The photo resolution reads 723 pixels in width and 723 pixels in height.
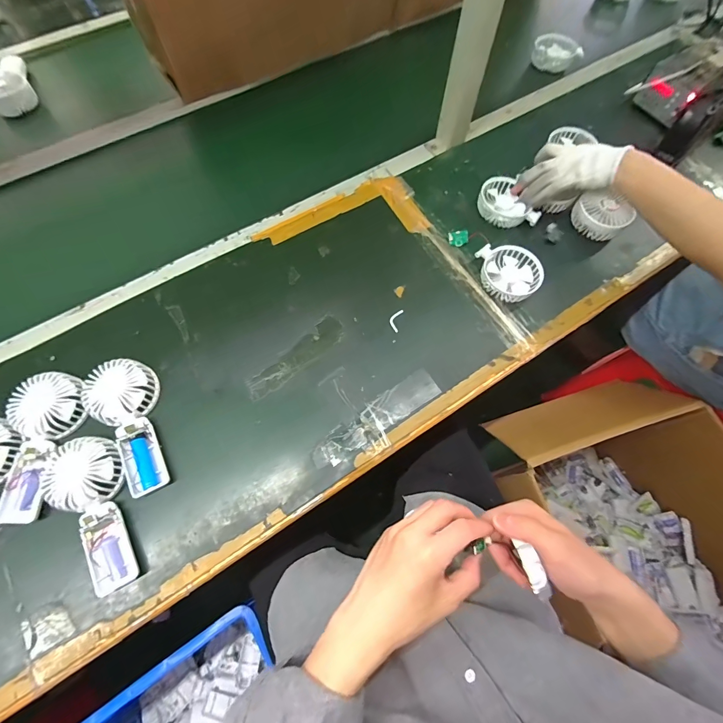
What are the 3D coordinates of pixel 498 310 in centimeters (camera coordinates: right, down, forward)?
(21.2, -7.9, 55.8)

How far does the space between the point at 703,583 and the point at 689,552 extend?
0.197 feet

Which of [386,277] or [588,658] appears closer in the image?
[588,658]

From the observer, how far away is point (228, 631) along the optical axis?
34.90 inches

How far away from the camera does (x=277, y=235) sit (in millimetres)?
598

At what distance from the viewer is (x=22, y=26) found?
911 mm

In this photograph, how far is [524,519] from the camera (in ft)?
1.050

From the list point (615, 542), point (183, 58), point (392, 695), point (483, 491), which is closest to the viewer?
point (392, 695)

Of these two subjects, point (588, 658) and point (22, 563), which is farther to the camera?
point (22, 563)

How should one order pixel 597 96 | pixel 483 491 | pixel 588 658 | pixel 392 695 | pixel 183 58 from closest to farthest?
pixel 588 658 → pixel 392 695 → pixel 483 491 → pixel 183 58 → pixel 597 96

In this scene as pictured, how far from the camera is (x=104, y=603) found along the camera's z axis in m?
0.414

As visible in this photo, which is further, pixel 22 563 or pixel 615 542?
pixel 615 542

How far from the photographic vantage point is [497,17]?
1.607ft

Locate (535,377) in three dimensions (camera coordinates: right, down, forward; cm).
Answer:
(59.1, 5.3, 122.8)

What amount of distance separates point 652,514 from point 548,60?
1.065 meters

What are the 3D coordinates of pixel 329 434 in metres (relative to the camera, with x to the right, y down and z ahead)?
(-0.044, 0.099, 0.489)

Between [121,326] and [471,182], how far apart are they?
61.5cm

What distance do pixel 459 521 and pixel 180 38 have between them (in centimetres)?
86.0

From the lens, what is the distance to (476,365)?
0.535 metres

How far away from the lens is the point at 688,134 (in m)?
0.611

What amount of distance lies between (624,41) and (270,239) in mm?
984

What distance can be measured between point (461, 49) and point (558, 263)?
0.359m

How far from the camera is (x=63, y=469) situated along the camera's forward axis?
444mm
